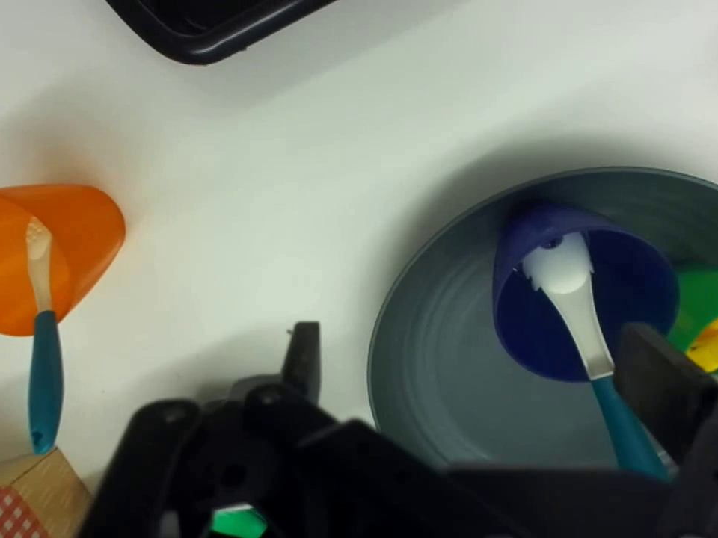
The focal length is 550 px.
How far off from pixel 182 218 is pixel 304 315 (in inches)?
3.87

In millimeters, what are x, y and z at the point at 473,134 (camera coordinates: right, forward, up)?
(63, 304, 75)

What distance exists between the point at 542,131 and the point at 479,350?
138mm

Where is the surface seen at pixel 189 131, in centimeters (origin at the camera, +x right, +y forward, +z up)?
(-9.9, 32.1, 8.1)

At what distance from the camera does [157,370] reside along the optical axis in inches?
15.16

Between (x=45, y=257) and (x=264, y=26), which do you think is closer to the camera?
(x=264, y=26)

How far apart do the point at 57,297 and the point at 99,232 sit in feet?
0.150

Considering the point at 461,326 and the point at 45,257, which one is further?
the point at 461,326

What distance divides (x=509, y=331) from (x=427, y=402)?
110mm

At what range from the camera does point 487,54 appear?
28.8 cm

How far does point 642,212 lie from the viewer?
0.986 ft

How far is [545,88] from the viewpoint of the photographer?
0.291 m

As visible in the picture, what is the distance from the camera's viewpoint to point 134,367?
1.268 feet

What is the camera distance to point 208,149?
0.324 metres

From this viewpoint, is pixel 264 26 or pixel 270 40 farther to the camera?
pixel 270 40

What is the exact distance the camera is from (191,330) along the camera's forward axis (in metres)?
0.370

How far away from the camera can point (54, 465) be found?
0.408 meters

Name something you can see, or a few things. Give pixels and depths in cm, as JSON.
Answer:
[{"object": "tray", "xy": [197, 48], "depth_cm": 27.5}, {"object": "plate", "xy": [447, 366], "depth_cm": 35.0}, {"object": "spoon", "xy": [597, 362], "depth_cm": 24.9}, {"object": "blue cup", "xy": [630, 291], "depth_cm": 26.7}]
